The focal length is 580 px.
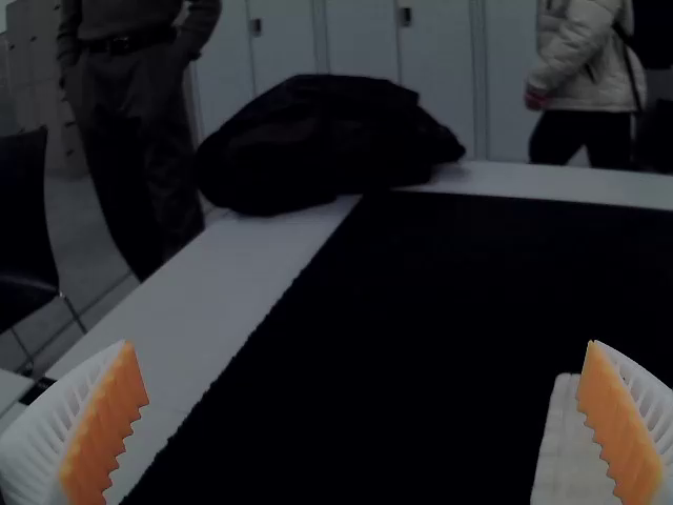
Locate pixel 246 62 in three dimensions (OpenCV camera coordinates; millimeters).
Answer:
(-810, -1346, 3624)

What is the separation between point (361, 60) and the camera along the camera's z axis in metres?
3.440

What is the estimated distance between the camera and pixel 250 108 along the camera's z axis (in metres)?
0.984

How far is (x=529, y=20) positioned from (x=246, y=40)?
184.1 centimetres

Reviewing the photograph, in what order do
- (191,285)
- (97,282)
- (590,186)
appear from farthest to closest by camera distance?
(97,282) → (590,186) → (191,285)

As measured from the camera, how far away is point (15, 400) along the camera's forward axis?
0.458 meters

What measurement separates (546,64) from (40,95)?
14.454 ft

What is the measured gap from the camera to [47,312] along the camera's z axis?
2.211m

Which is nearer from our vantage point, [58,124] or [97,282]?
[97,282]

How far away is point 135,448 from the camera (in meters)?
0.412

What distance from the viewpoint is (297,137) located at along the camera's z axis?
80.4 cm

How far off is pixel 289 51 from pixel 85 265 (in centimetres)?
188.6

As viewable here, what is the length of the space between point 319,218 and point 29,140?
0.930 metres

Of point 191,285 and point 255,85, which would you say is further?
point 255,85

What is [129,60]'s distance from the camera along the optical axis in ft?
4.582

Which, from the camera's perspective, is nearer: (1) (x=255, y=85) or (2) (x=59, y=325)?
(2) (x=59, y=325)

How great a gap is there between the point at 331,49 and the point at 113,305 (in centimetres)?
212.1

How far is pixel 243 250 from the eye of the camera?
2.499 ft

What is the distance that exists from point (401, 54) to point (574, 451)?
3.313 m

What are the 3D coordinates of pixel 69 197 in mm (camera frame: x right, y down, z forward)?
(-2244, -495, 3822)

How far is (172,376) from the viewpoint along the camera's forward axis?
1.659 feet

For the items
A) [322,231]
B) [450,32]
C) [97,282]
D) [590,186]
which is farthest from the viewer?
[450,32]

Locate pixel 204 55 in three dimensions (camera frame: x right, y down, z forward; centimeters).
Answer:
(-113.4, -144.8, 367.1)
